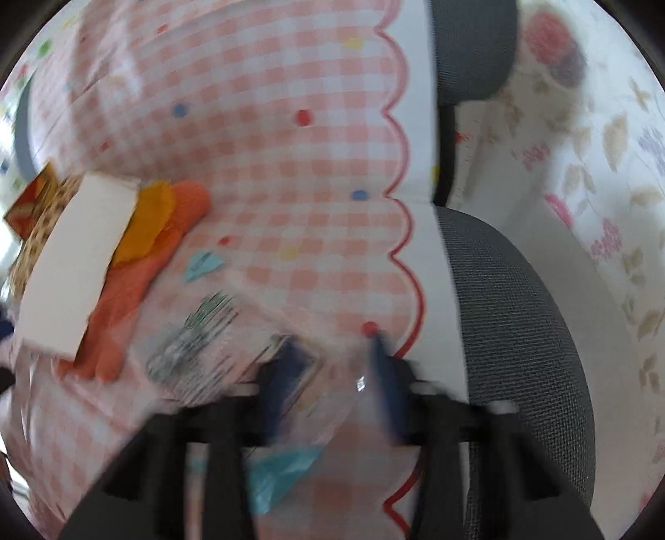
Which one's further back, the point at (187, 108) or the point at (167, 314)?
The point at (187, 108).

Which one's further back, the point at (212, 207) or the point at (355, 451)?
The point at (212, 207).

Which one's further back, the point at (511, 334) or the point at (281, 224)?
The point at (281, 224).

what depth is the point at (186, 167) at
~21.3 cm.

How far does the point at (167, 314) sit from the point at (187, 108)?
~18.0 cm.

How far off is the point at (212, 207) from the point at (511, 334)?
~24.4 cm.

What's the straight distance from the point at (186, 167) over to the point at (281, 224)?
~13.6 cm.

